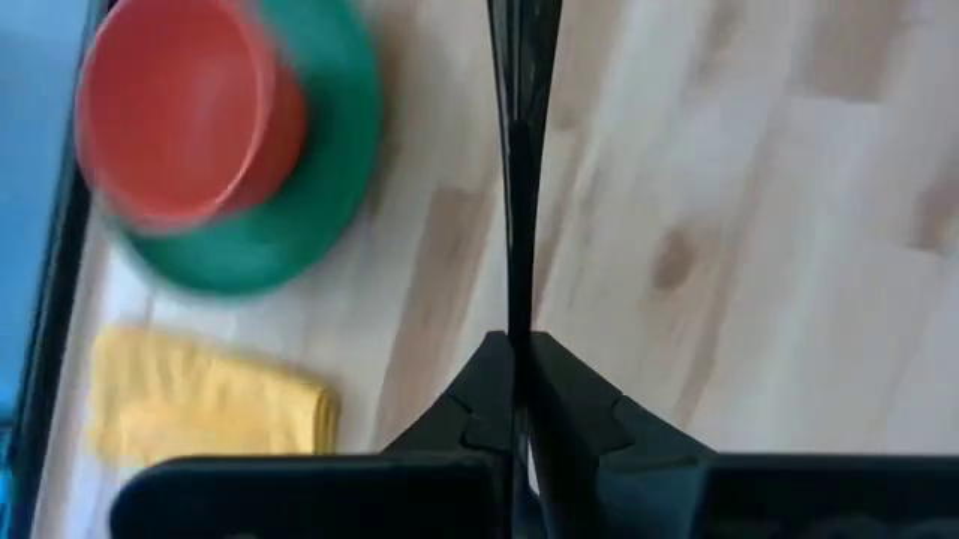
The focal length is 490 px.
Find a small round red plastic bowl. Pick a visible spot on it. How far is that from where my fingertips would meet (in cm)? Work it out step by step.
Where the fingertips would meet: pixel (528, 358), depth: about 11.0 cm
Small round red plastic bowl: pixel (191, 122), depth: about 32.5 cm
Ahead = object depth - fingertip depth = 32.5 - 11.0 = 21.5 cm
Right of the fingertips: about -20.7 cm
Down from the fingertips: about -12.2 cm
Total distance = sqrt(ahead^2 + right^2 + down^2) = sqrt(21.5^2 + (-20.7)^2 + (-12.2)^2) = 32.2 cm
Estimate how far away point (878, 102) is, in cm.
22.2
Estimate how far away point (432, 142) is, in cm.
30.1
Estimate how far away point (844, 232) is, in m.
0.226
